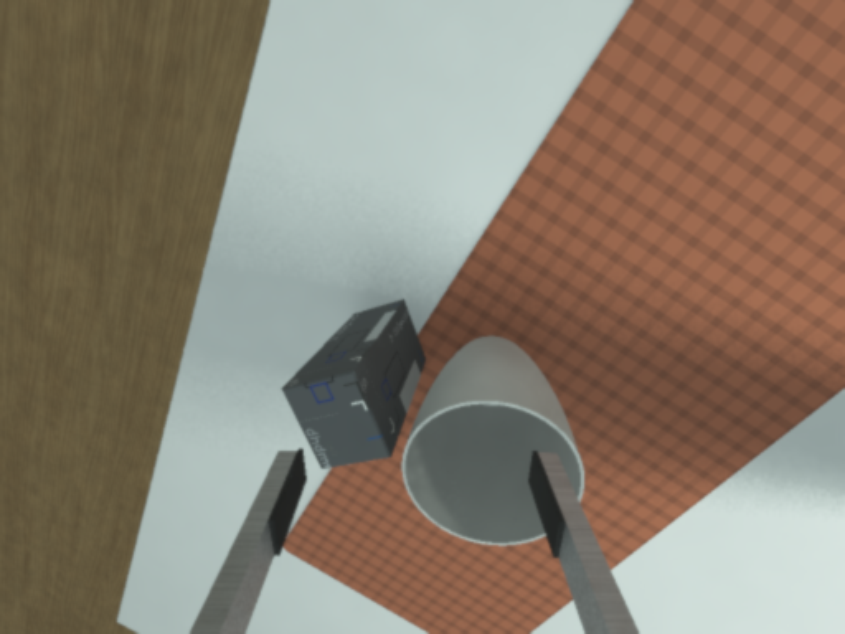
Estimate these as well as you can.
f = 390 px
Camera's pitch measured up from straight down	23 deg
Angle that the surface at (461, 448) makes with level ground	81 deg
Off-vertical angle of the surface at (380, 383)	0 deg
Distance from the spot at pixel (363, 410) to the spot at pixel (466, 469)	84 millimeters
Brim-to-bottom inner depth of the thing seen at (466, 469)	92 millimeters
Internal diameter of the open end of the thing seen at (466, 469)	73 millimeters
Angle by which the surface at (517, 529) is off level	89 deg
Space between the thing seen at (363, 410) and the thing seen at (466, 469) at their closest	5 millimeters
